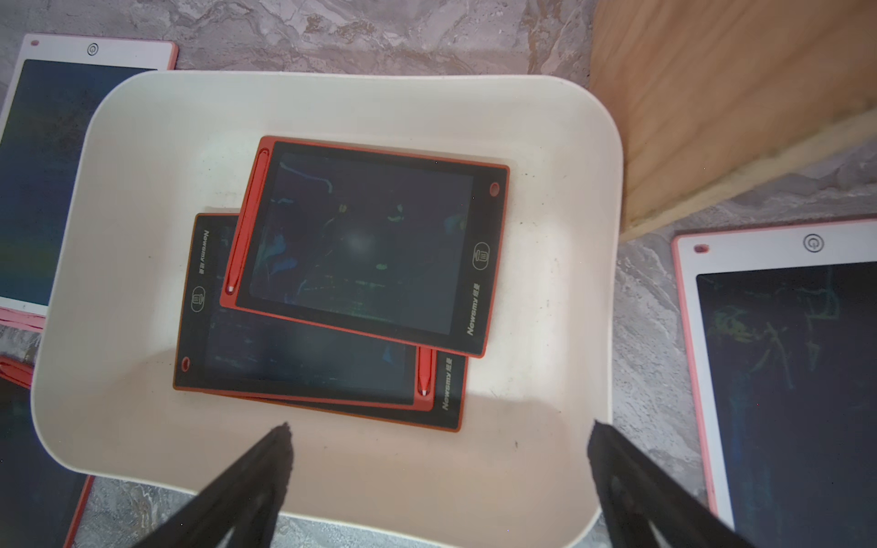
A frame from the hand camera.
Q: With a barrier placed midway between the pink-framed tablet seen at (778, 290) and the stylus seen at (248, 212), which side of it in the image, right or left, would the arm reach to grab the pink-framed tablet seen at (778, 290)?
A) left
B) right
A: B
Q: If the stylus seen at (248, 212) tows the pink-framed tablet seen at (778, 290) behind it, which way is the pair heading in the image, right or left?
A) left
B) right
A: A
